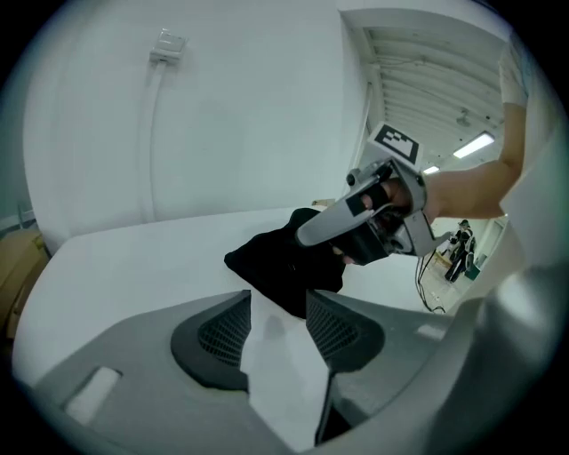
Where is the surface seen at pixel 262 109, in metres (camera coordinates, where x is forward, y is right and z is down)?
(0.442, -0.079, -0.468)

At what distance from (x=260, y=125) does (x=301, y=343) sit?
66.4 centimetres

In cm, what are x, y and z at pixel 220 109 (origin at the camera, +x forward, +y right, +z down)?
(33.6, -20.3, -37.9)

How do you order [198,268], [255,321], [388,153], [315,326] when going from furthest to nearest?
[198,268] > [255,321] > [388,153] > [315,326]

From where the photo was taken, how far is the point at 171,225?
310 millimetres

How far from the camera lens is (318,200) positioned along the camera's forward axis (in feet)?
3.930

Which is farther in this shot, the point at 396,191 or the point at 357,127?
the point at 357,127

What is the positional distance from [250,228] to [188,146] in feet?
1.062

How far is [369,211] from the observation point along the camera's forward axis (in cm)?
11.6

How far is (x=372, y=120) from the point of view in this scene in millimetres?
2025

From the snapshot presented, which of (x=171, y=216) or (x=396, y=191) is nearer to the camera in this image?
(x=396, y=191)

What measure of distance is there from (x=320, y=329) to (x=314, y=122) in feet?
3.177

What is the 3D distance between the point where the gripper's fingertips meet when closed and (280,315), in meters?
0.106

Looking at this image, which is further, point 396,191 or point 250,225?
point 250,225

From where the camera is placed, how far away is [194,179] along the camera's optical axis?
1.257ft

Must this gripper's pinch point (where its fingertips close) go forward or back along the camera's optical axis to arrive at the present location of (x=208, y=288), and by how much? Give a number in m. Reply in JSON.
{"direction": "forward", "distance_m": 0.077}

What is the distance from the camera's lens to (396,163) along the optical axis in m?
0.106

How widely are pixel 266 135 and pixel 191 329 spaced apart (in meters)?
0.640

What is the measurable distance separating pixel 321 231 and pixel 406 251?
0.108 meters

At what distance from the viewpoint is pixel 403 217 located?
0.117m

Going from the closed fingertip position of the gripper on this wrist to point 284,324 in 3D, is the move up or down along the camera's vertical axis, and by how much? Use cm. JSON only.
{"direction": "down", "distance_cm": 8.8}

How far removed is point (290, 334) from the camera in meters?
0.154

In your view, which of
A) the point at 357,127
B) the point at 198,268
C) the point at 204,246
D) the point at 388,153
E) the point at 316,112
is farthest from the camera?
the point at 357,127

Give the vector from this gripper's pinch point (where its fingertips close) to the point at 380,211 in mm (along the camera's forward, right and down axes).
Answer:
(20, 102, -68)

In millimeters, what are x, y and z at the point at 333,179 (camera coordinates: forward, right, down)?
(1323, 542, -478)

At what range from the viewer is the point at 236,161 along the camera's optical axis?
0.471 metres

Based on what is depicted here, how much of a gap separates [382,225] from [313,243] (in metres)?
0.095
